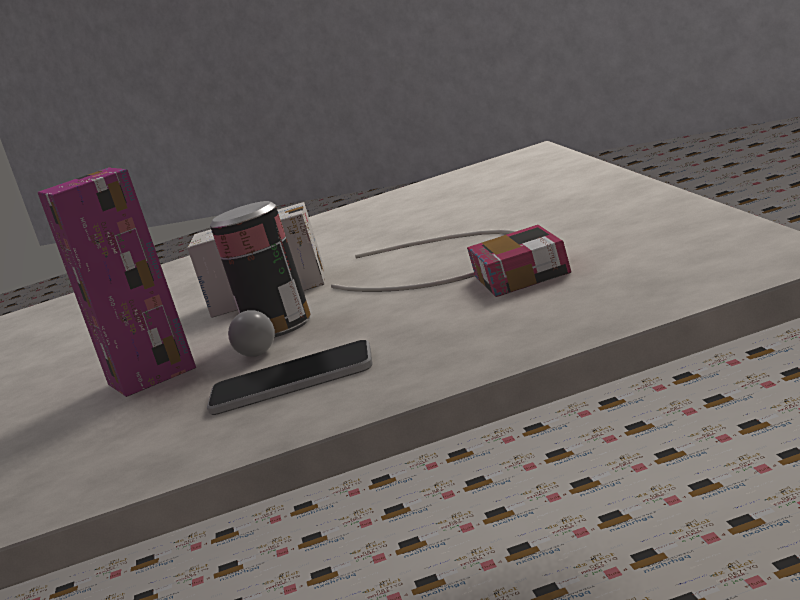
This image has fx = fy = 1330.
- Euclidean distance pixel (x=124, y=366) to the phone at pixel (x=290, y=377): 0.2 metres
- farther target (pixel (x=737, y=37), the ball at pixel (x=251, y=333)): pixel (x=737, y=37)
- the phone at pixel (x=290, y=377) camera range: 1.1 metres
